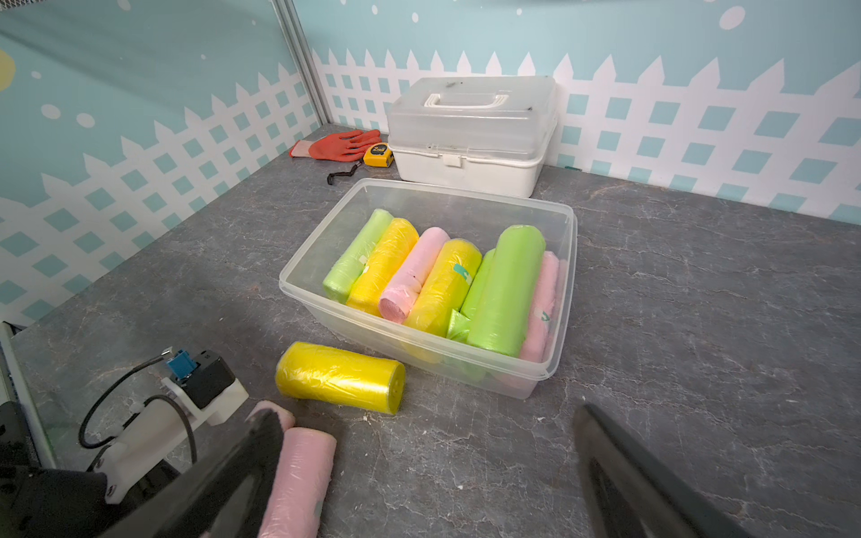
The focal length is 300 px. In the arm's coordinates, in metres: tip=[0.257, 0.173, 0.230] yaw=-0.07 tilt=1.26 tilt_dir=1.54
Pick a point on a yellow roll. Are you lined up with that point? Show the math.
Yellow roll: at (338, 377)
Where the gripper would land, going straight down: (463, 531)
Gap right in the image ≈ -0.113 m
Gap up in the image ≈ 0.106 m
Image right, in the arm's axes = (cos(yaw), sin(yaw)) = (cos(-0.07), sin(-0.07)) = (0.998, -0.070)
Image up, in the arm's axes = (-sin(yaw), cos(yaw)) = (0.070, 0.998)
Move = gap right * image right + gap up * image up = -0.113 * (0.998, -0.070) + 0.106 * (0.070, 0.998) = (-0.105, 0.114) m
New position = tip + move = (0.257, 0.173) + (-0.105, 0.114) = (0.152, 0.287) m
Distance to move = sqrt((-0.105)^2 + 0.114^2) = 0.155 m
Lined up (within 0.02 m)? 0.155 >= 0.02, so no
